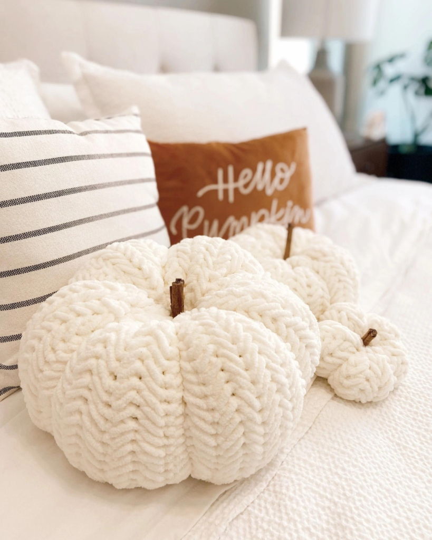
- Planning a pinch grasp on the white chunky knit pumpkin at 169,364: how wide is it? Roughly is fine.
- about 268 mm
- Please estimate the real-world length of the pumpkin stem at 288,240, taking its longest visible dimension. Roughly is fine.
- about 55 mm
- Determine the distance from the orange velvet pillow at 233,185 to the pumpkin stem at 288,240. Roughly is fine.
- about 216 mm
